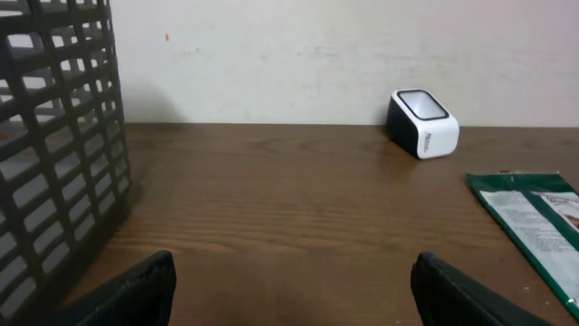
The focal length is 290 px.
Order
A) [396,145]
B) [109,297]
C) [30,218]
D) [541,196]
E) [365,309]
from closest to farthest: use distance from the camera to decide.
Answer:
[109,297], [30,218], [365,309], [541,196], [396,145]

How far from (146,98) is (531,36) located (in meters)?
0.76

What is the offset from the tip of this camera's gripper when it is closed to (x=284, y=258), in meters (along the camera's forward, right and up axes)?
(0.218, -0.007, -0.067)

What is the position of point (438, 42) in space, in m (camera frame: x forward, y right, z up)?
(0.552, 0.277, 0.230)

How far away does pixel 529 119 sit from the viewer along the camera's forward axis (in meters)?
0.64

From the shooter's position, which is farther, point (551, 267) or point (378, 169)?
point (378, 169)

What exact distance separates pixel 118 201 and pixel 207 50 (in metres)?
0.34

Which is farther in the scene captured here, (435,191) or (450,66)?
(450,66)

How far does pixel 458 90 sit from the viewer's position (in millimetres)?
601

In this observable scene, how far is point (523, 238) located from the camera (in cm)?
33.1

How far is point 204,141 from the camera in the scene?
541 millimetres

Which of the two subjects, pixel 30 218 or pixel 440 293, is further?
pixel 30 218

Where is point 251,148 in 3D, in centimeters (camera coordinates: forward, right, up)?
(52.4, -7.1, 2.8)

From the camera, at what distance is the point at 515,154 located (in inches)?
21.04

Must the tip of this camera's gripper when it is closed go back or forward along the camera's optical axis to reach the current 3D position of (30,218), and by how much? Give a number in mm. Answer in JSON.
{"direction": "forward", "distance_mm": 112}

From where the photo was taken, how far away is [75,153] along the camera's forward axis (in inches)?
9.71

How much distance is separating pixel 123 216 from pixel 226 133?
0.856ft

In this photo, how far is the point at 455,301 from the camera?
7.0 centimetres

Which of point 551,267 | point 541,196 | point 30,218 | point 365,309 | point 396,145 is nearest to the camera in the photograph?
point 30,218

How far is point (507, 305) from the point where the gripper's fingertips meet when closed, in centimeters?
5.8

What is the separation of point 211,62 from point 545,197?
1.877 feet

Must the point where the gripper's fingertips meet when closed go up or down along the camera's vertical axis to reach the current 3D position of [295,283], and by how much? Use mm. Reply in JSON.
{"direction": "down", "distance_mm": 84}

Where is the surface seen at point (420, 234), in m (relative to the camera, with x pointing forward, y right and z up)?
(0.350, 0.154, -0.084)

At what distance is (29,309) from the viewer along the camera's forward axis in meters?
0.22

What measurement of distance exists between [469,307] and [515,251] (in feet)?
1.14

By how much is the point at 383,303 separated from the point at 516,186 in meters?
0.29

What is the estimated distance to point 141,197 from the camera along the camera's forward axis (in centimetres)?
39.5
